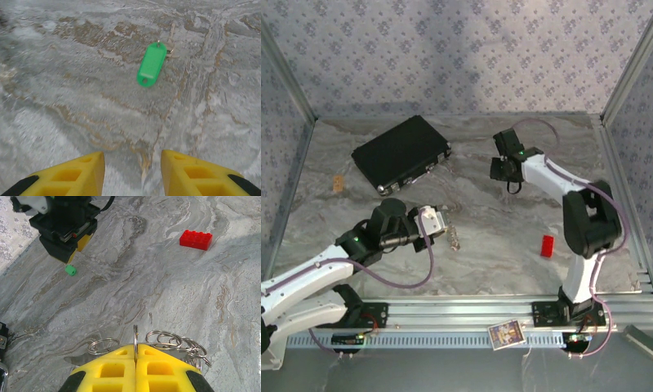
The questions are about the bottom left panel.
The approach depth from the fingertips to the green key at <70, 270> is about 0.343 meters.
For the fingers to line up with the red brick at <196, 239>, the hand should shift 0.136 meters to the right.
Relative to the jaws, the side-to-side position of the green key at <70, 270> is 0.171 meters to the left.
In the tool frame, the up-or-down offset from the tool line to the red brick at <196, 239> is 0.029 meters up.
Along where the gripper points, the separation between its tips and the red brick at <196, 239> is 0.301 meters.
